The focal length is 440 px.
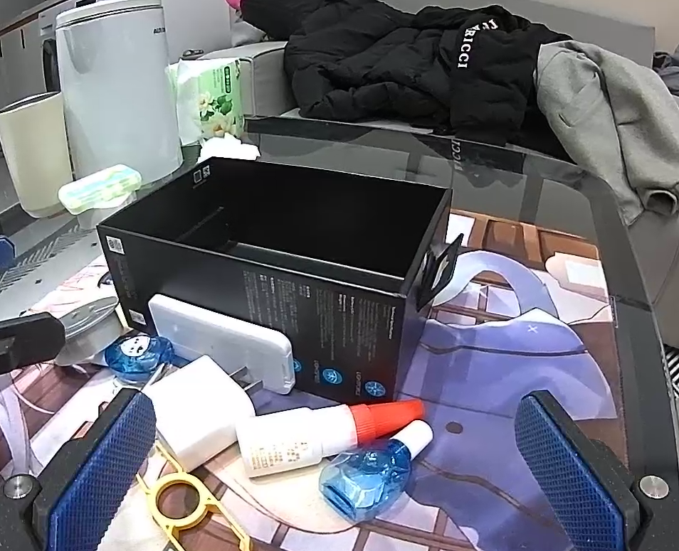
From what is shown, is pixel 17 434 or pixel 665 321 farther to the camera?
pixel 665 321

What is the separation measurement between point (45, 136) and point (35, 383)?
29.8 centimetres

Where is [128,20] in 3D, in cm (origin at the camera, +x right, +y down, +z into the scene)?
(-22.5, -27.2, 36.8)

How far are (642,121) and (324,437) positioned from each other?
0.871m

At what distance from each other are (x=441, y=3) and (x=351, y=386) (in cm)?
143.5

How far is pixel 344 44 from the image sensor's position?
101.9 cm

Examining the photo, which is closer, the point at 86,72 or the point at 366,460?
the point at 366,460

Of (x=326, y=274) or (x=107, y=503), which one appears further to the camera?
(x=326, y=274)

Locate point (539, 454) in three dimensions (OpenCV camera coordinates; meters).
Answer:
(0.049, 0.044, 0.092)

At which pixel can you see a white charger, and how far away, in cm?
(198, 407), 17.9 cm

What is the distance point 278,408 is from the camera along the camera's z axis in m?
0.211

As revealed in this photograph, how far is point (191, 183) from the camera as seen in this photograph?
0.290 metres

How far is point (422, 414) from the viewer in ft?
0.641

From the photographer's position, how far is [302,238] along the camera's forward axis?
12.42 inches

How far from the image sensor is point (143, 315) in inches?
9.64

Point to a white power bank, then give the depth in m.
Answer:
[220, 343], 0.214 m

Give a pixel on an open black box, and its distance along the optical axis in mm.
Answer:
(273, 243), 327 mm

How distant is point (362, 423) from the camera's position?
183mm

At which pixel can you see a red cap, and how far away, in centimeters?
[386, 420], 18.7 centimeters

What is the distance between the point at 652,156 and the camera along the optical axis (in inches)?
26.02

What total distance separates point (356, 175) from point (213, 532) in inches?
8.59
